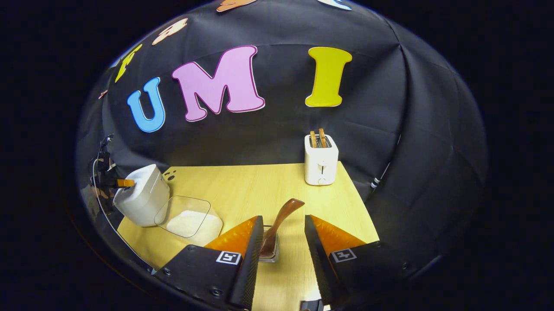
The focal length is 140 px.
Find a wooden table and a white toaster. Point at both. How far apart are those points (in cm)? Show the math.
Wooden table: at (243, 190), depth ≈ 55.3 cm
White toaster: at (320, 160), depth ≈ 46.3 cm
Offset in the image plane ≈ 32.7 cm
Depth offset = 55.3 - 46.3 = 9.0 cm
Total distance = √(offset in the image plane² + depth offset²) = √(32.7² + 9.0²) = 33.9 cm
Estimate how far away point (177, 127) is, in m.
0.519
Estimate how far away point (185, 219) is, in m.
0.369
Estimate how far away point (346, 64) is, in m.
0.342
